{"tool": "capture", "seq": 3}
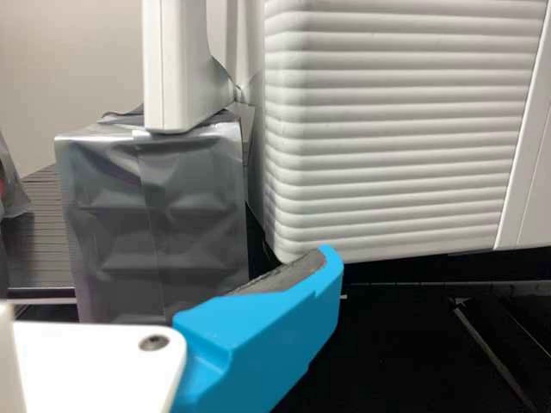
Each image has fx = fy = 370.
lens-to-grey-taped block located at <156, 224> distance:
18.8 cm
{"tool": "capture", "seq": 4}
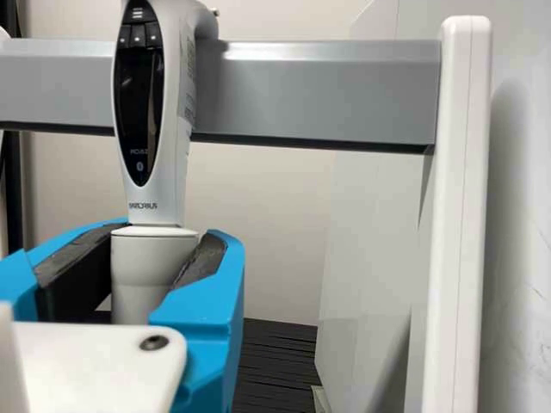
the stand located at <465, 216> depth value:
14.7 cm
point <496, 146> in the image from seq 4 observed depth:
18.5 cm
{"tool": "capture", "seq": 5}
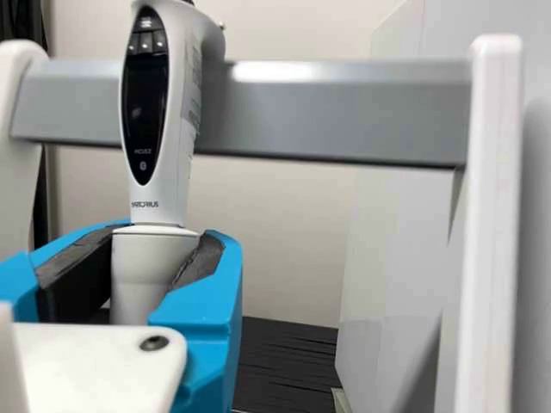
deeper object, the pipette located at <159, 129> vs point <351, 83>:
point <351, 83>
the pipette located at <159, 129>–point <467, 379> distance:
15.1 cm
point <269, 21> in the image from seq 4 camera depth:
65.1 cm
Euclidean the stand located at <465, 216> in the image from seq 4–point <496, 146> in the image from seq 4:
6.1 cm
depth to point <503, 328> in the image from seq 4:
17.4 cm
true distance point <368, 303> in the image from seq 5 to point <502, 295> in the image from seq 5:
24.8 cm
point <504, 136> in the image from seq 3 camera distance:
18.6 cm
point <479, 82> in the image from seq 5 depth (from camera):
15.5 cm
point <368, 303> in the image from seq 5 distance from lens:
38.8 cm
